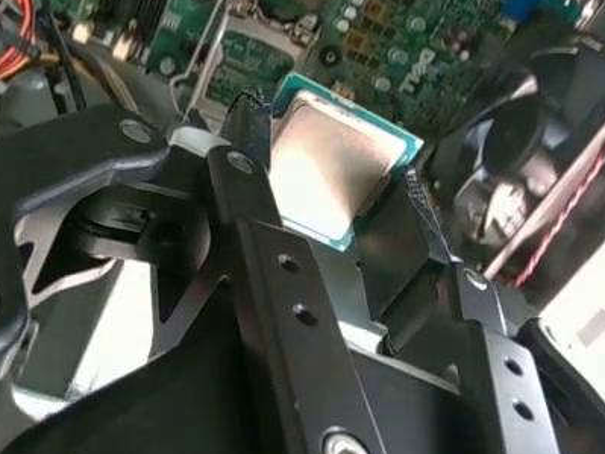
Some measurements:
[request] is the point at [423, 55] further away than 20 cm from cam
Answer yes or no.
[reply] yes
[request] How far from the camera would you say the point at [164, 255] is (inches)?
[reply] 4.3 in
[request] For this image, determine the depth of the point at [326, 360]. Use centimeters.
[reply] 7.5 cm
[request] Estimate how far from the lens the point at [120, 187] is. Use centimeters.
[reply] 10.1 cm
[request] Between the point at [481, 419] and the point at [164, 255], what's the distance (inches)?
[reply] 2.4 in
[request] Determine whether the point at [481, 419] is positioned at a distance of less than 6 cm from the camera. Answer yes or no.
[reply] no
